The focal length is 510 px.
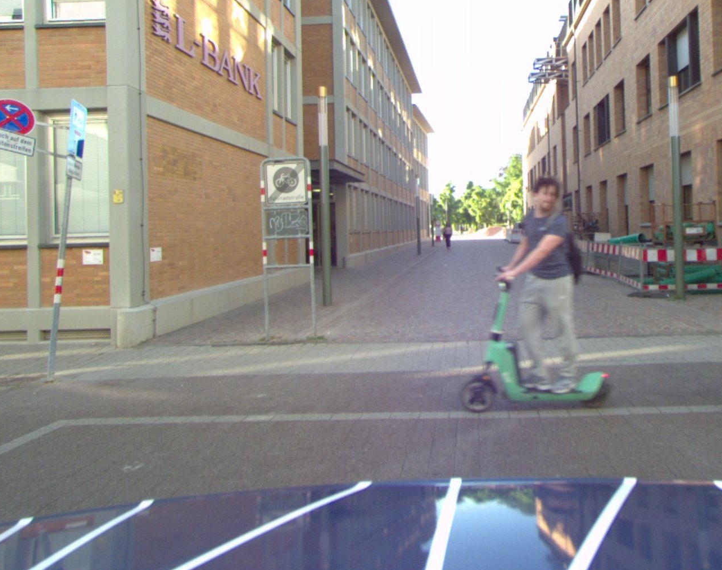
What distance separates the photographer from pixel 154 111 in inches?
341

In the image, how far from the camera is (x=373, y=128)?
25.8 metres

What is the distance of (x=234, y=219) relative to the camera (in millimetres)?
11621

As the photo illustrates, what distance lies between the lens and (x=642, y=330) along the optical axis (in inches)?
292

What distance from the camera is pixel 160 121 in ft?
29.0

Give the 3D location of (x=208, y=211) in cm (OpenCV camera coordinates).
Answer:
(-279, -147, 1051)

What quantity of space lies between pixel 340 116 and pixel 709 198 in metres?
13.7

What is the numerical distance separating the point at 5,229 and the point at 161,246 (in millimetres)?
2033

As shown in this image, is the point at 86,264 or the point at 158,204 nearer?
the point at 86,264

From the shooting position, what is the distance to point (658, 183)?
1501 centimetres

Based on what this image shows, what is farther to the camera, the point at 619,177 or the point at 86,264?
the point at 619,177

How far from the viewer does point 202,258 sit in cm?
1037

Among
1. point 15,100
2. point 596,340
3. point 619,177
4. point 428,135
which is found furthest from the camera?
point 428,135

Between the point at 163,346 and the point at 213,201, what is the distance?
10.6 feet

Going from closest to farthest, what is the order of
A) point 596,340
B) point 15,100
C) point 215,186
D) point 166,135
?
1. point 596,340
2. point 15,100
3. point 166,135
4. point 215,186

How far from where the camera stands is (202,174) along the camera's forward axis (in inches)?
404

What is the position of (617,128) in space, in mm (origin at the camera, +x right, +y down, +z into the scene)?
(10789, -6507, 19412)

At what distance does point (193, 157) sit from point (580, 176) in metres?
22.8

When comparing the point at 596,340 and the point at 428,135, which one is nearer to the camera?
the point at 596,340

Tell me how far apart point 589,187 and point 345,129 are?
13.7 meters

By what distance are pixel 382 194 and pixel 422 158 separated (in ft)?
88.5

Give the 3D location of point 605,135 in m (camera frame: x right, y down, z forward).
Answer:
(11.72, -7.04, 22.20)

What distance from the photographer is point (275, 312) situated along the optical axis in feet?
36.6
